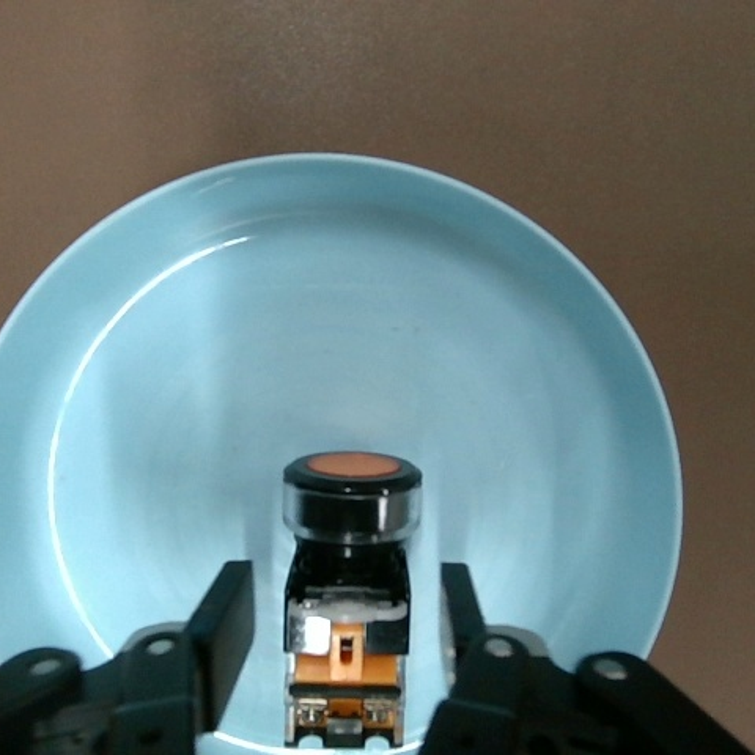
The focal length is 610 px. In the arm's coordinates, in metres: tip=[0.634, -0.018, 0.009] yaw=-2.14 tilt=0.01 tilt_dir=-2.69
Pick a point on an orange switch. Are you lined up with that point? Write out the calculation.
Orange switch: pixel (349, 543)
Spot straight below the gripper: (344, 614)
Error right in the picture: about 0.003 m
Error up in the picture: about 0.029 m
Picture right, in the arm's axes = (cos(yaw), sin(yaw)) = (cos(-2.14), sin(-2.14)) = (-0.539, -0.842)
Picture up, in the arm's axes = (-sin(yaw), cos(yaw)) = (0.842, -0.539)
Move = error right * picture right + error up * picture up = 0.003 * (-0.539, -0.842) + 0.029 * (0.842, -0.539) = (0.023, -0.018) m
New position = tip + move = (0.634, -0.018) + (0.023, -0.018) = (0.657, -0.036) m
Length of the move = sqrt(0.023^2 + (-0.018)^2) = 0.029 m
Lined up (within 0.02 m)? 0.029 >= 0.02, so no
